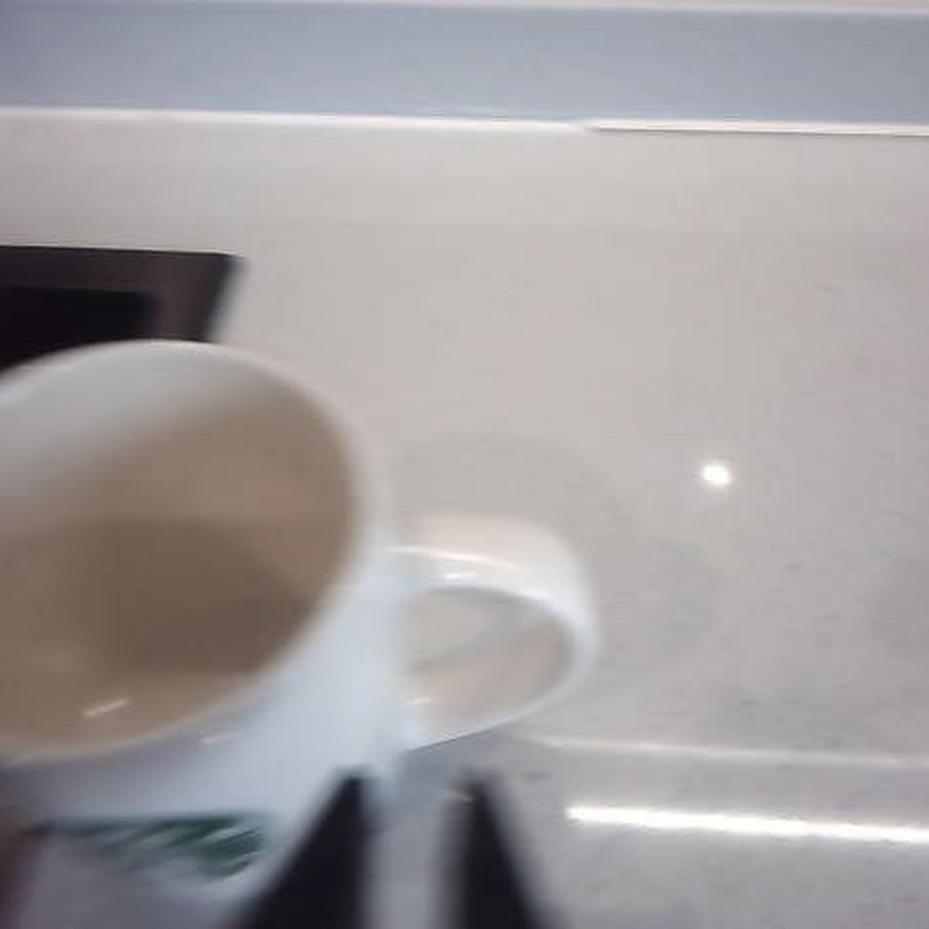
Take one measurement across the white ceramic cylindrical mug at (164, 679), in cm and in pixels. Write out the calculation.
Actual size: about 7.9 cm
Endpoints: (72, 832), (331, 407)
Apparent size = sqrt((331 - 72)^2 + (832 - 407)^2) = 498 px
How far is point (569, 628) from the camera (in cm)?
16.9
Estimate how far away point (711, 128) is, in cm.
39.4
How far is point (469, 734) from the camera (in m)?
0.216
